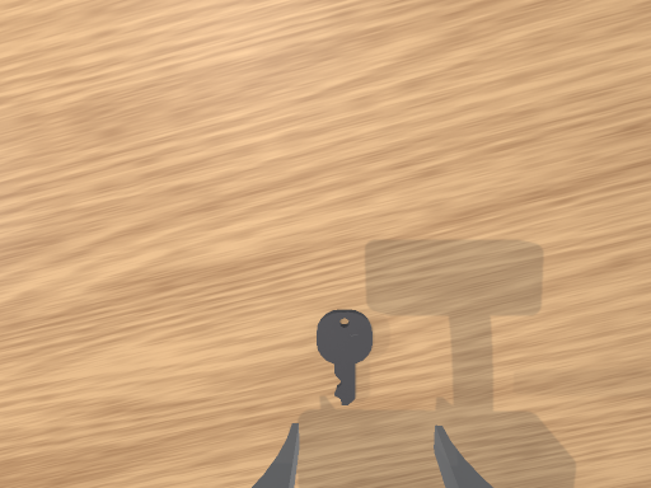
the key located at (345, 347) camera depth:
18.6 cm
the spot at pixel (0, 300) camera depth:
18.8 cm
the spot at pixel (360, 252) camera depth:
18.1 cm
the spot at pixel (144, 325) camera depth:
18.9 cm
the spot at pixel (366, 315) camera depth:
18.6 cm
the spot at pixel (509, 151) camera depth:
17.1 cm
